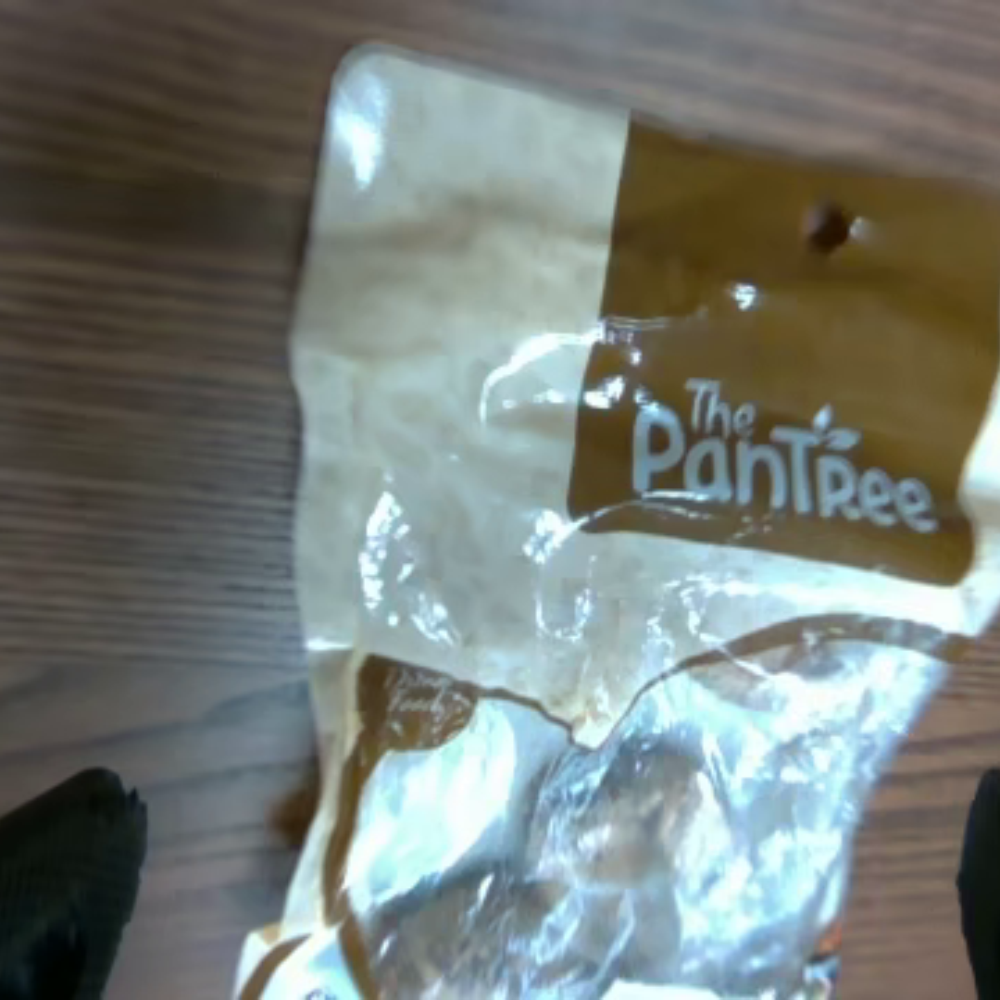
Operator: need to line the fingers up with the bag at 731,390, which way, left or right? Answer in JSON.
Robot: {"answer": "right"}
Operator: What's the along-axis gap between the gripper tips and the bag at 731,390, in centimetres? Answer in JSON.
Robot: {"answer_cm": 6.7}
